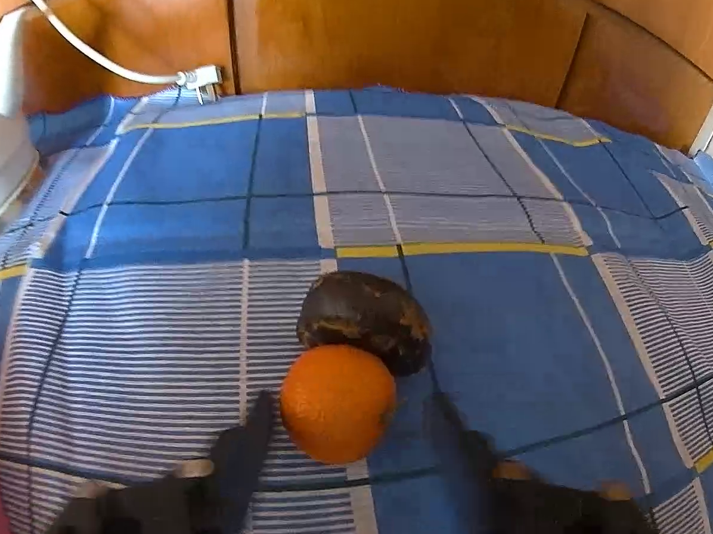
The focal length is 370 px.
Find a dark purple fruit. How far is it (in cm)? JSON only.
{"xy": [361, 310], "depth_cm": 11.4}
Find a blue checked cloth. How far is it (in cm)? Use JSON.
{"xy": [567, 254], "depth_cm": 19.8}
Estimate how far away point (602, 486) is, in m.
0.116
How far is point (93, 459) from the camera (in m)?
0.105
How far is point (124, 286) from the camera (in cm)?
15.4
